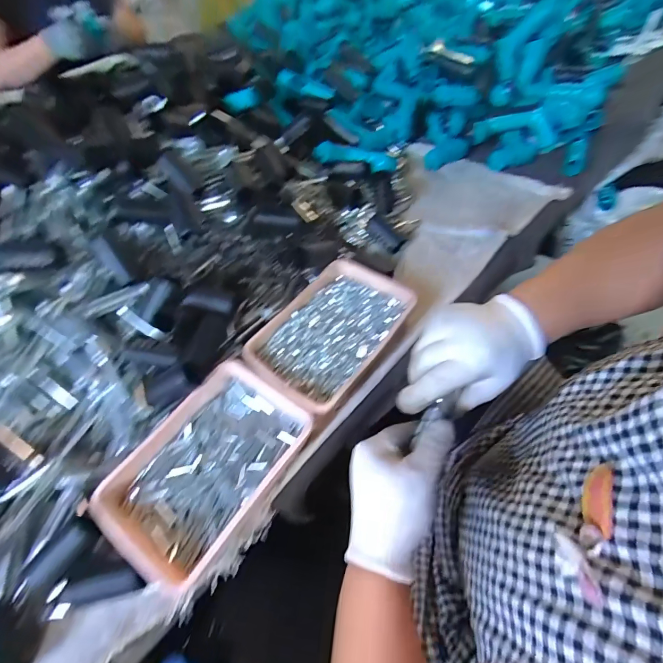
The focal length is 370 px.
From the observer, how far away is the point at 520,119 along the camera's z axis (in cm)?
70.8

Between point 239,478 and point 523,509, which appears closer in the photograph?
point 523,509

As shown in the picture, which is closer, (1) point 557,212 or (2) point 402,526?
(2) point 402,526

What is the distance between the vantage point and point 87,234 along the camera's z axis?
19.60 inches

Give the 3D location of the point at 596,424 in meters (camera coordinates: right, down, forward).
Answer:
(0.163, 0.057, 0.228)

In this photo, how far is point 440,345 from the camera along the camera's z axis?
12.63 inches

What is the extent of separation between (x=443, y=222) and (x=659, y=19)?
0.776m

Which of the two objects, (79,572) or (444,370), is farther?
(79,572)

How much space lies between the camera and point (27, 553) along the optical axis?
14.47 inches

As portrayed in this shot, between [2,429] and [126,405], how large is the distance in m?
0.119

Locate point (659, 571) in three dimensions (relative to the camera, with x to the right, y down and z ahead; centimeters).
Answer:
(14.7, 10.8, 16.6)

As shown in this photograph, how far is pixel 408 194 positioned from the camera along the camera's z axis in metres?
0.651

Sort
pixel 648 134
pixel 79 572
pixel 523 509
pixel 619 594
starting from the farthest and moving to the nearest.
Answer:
pixel 648 134 → pixel 79 572 → pixel 523 509 → pixel 619 594

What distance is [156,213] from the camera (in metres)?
0.521

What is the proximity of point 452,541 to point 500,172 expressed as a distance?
0.622 m

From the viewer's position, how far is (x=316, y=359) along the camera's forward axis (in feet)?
1.539

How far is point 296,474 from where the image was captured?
16.18 inches

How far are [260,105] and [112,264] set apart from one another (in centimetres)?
43.8

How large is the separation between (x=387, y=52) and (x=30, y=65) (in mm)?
1222

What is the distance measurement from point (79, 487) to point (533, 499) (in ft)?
1.422

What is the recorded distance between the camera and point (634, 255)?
1.183 feet

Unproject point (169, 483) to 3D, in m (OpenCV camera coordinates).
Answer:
(-0.173, 0.161, 0.394)

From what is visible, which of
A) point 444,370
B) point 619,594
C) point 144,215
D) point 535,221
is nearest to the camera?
point 619,594
